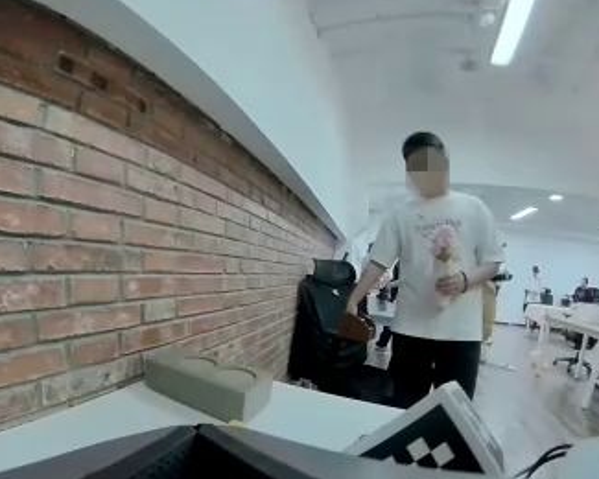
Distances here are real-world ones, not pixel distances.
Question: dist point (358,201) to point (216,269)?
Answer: about 10.0 feet

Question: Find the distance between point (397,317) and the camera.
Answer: about 4.2 feet

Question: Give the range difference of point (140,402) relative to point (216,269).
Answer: about -1.4 feet

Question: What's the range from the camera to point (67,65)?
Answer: about 1.1 feet

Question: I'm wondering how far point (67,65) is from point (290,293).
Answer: about 4.6 feet

